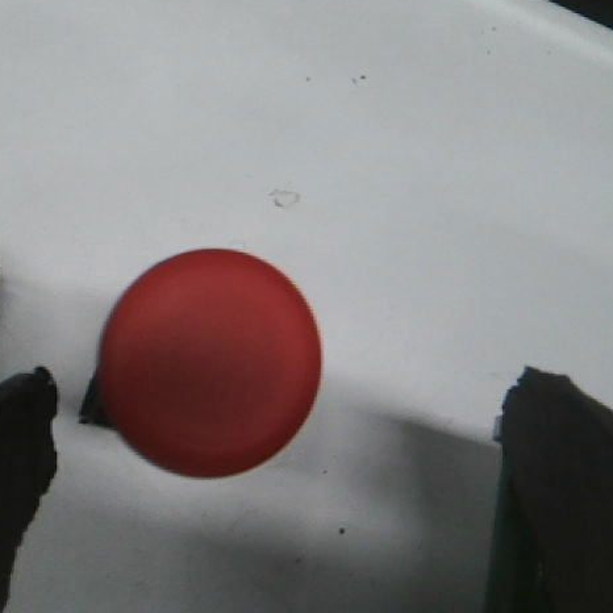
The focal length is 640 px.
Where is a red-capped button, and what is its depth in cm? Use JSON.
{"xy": [211, 357], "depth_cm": 10.9}
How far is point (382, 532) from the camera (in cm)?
18.6
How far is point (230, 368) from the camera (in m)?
0.110
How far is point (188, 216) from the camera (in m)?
0.192
